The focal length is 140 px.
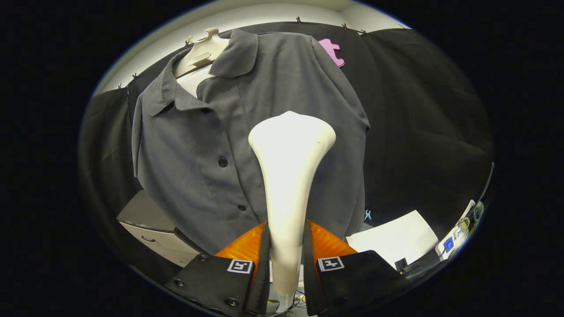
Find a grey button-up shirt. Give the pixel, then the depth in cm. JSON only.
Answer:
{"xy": [211, 145], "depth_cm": 20.7}

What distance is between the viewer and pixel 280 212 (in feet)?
0.40

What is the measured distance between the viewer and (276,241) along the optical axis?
4.51 inches

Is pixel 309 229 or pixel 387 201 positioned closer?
pixel 309 229

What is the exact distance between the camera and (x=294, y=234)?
116mm

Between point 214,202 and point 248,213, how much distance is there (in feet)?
0.23

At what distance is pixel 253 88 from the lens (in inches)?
7.31

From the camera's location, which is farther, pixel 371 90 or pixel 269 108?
pixel 371 90

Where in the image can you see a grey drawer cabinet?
(150,224)

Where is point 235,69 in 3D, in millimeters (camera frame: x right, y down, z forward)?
(-77, -166, 164)

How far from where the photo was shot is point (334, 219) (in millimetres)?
271

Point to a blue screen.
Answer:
(449, 241)

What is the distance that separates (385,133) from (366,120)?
913mm

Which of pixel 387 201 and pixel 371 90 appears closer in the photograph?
pixel 371 90

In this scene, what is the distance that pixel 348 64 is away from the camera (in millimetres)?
697

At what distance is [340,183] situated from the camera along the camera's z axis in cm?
23.4

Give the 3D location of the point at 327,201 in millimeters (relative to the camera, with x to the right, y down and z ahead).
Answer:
(78, 79, 253)

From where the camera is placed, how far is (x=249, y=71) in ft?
0.57

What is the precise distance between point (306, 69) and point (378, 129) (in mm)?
945

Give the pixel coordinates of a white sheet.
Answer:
(396, 240)

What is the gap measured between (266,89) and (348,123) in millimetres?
136

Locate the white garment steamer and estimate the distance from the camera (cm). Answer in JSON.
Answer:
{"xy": [288, 176], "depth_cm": 12.5}
